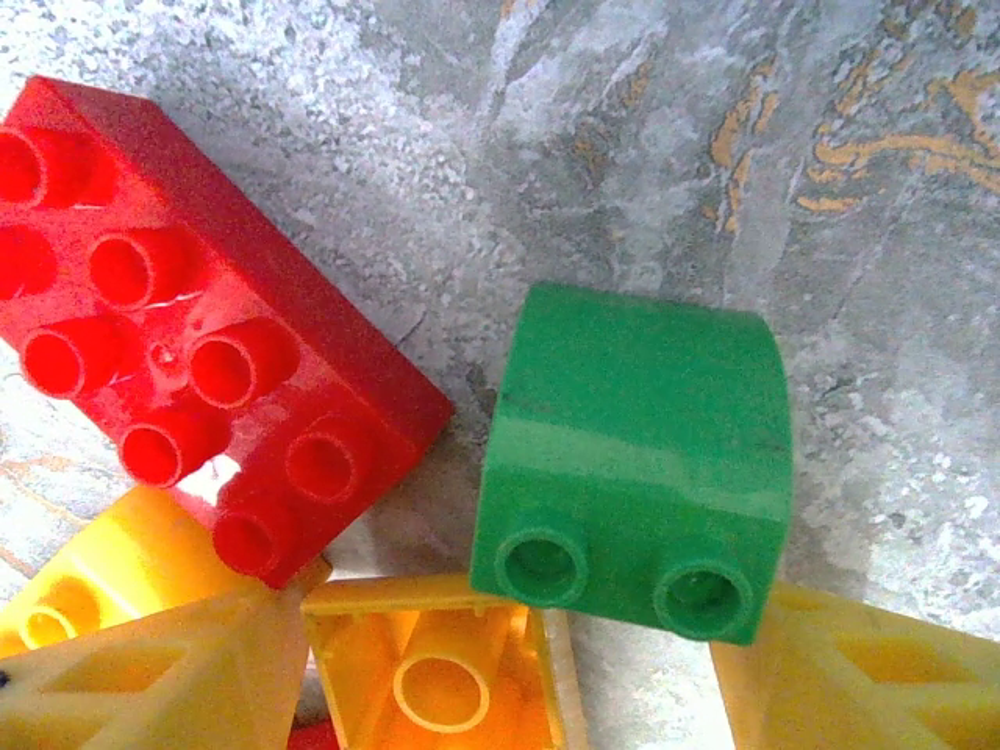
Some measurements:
Operator: For someone facing the camera, would it be right to tell them the red lego at [161, 308] is on their right compared to the green brick at [636, 496]? Format: JSON
Robot: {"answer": "yes"}
Operator: To put the red lego at [161, 308] at the image centre by sliding the object itself, should it move right or left? Format: JSON
Robot: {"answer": "right"}
Operator: Were the orange-yellow lego at [432, 664] swapped with the green brick at [636, 496], would the orange-yellow lego at [432, 664] move toward the left side of the frame? Format: JSON
Robot: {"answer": "no"}
Operator: Rotate this image 180 degrees: would the green brick at [636, 496] then appear lower than the red lego at [161, 308]? Format: JSON
Robot: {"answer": "no"}
